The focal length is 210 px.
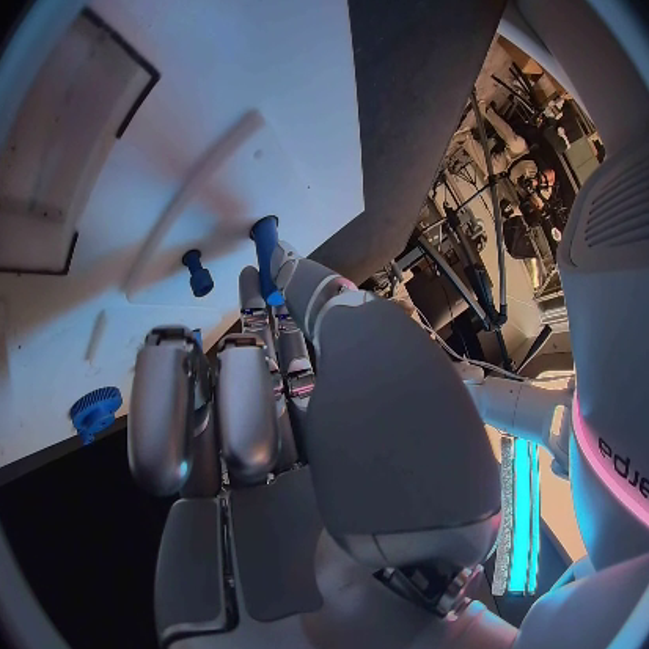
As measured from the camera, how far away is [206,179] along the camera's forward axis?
84mm

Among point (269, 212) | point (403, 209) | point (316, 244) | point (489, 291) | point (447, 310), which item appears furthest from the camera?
point (447, 310)

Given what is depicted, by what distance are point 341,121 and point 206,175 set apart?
8.2 cm

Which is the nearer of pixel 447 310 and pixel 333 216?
pixel 333 216

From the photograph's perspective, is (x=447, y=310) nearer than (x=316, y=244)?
No

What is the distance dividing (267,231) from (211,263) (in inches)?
1.74

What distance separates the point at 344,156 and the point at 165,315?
16.6cm

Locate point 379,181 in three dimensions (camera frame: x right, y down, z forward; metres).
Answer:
(0.057, -0.122, 0.201)

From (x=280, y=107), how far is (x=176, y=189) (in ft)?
0.186

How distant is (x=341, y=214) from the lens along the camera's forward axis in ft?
0.696

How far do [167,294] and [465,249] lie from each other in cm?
74.6

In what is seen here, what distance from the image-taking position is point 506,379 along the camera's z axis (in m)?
0.343

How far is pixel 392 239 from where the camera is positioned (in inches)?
16.92

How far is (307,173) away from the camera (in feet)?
0.426

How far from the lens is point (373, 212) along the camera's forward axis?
0.851 ft

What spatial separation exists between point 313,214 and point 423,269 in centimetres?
147.1

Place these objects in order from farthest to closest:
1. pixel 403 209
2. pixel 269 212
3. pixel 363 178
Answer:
pixel 403 209 > pixel 363 178 > pixel 269 212

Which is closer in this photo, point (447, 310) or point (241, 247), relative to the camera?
point (241, 247)

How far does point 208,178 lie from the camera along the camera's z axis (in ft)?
0.278

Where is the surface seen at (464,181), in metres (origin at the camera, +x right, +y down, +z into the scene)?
(1.727, -1.469, 2.082)

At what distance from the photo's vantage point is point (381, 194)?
227mm

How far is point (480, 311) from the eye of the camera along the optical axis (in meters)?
0.548

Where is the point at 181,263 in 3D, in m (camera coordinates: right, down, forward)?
(-0.089, -0.031, 0.113)
